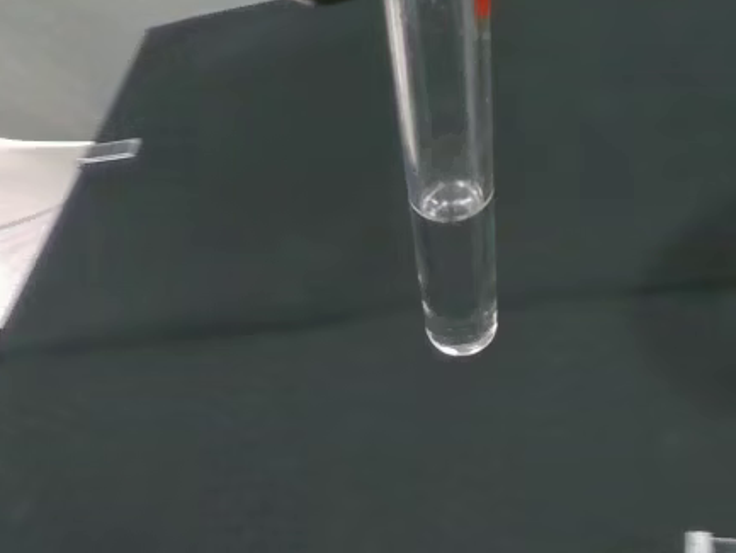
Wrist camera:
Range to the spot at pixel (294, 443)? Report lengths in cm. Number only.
50.2

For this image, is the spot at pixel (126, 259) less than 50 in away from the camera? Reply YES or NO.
YES.

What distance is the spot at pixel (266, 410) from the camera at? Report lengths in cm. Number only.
52.2

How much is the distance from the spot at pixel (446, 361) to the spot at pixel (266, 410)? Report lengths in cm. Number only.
9.4

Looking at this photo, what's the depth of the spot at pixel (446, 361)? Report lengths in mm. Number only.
509

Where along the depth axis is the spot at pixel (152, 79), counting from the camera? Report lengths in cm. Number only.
78.3

